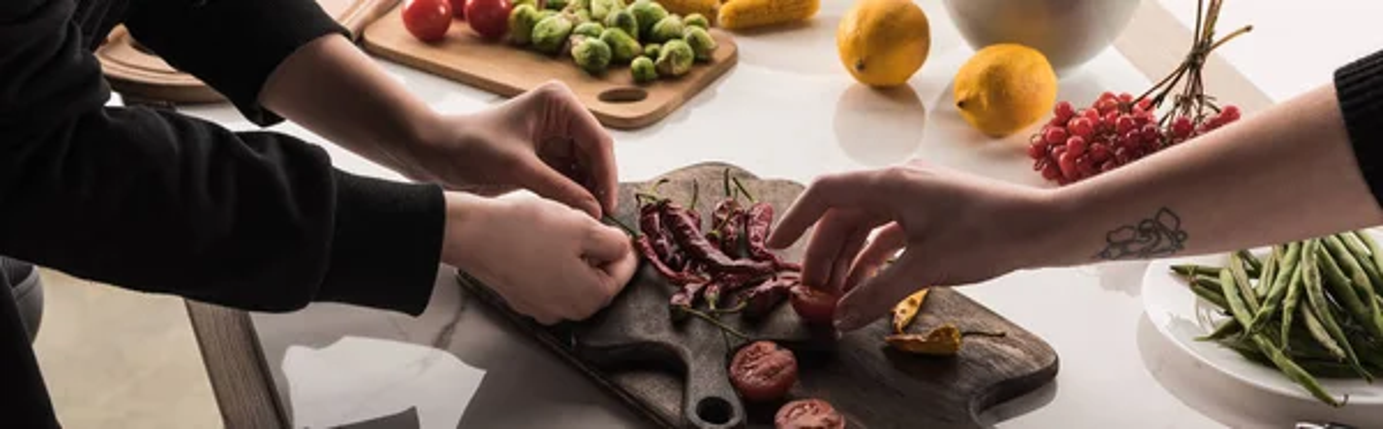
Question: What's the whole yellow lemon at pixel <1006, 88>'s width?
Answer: 7 centimeters

